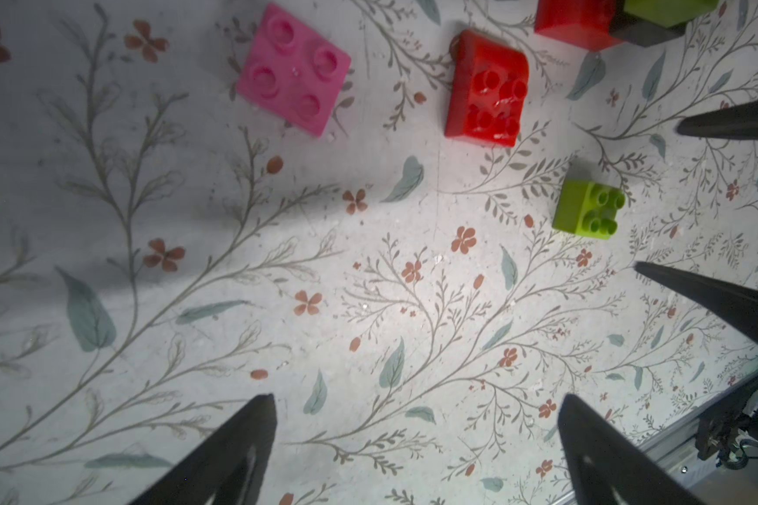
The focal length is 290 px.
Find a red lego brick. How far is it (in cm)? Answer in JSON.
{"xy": [491, 68], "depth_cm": 13.5}
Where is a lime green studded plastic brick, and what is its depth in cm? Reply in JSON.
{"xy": [589, 206], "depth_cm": 17.8}
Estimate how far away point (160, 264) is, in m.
0.122
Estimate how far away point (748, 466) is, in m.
0.448
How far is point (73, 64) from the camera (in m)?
0.100
